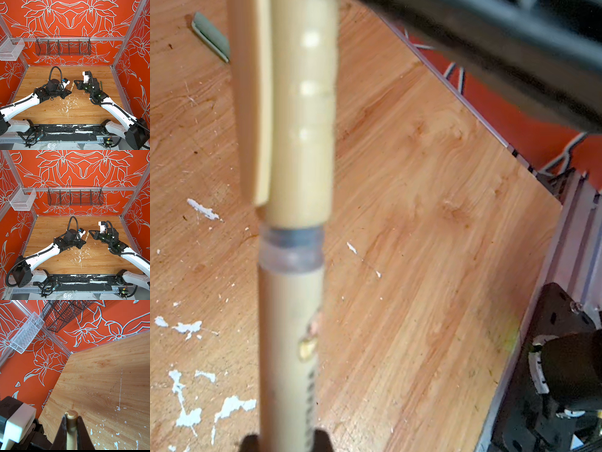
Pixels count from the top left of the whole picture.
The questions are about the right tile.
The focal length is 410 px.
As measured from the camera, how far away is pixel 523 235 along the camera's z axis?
0.54 m

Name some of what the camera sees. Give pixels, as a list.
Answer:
- tan pen cap (301,91)

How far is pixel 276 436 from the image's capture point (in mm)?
72

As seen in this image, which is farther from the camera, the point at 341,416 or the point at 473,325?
the point at 473,325

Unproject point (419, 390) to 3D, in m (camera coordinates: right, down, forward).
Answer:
(0.033, 0.130, 0.368)

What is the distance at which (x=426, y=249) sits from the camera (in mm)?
438

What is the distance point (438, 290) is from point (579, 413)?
0.17 m

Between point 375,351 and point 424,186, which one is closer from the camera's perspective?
point 375,351

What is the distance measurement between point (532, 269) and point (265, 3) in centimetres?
50.9

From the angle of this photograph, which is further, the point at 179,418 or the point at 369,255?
the point at 369,255

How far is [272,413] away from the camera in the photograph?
0.229 ft

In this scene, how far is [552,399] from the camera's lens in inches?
17.02

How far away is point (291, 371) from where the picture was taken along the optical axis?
0.07 meters

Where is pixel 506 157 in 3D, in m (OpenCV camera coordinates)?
(0.158, -0.082, 0.583)

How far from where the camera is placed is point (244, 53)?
5.0cm

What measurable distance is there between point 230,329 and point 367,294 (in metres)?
0.13

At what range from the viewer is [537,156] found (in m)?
0.68

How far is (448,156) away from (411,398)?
0.884ft
